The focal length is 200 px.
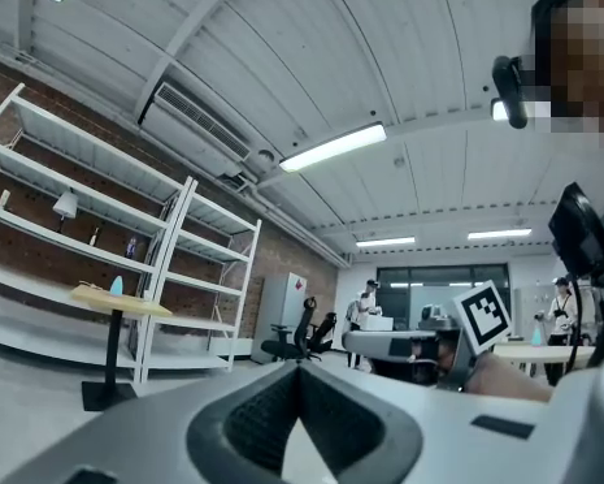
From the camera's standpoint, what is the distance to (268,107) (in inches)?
79.55

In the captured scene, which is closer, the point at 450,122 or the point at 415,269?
the point at 450,122

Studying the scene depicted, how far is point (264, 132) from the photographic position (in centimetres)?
236.0

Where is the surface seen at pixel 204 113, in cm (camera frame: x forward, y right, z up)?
(187.7, -106.4, 144.1)

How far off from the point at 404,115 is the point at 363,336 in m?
2.500

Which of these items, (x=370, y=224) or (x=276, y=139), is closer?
(x=276, y=139)

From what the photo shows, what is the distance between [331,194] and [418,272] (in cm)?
373.1

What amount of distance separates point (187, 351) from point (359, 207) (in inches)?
143.23

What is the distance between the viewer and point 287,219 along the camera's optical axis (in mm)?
3637

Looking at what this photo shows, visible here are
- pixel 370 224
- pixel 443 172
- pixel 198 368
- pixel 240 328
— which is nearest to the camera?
pixel 198 368

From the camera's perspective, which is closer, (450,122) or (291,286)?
(450,122)

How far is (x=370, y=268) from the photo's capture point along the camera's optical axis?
227.68 inches

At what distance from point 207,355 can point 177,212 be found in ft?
5.567

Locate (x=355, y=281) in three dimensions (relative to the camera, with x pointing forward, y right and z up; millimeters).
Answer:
(5859, 1658, -1214)

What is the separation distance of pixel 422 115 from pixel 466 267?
471.4cm

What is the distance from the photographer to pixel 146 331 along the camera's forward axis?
133.1 centimetres

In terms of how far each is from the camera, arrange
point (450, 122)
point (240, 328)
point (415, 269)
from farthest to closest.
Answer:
1. point (415, 269)
2. point (240, 328)
3. point (450, 122)

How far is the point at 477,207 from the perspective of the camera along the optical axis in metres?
2.917

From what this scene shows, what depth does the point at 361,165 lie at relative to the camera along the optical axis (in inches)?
106.85

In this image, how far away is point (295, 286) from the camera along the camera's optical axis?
10.658ft

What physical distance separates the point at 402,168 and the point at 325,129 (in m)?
1.237

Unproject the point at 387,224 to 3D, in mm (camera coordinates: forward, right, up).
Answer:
(3788, 1726, 378)

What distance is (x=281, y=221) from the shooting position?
3.803 metres
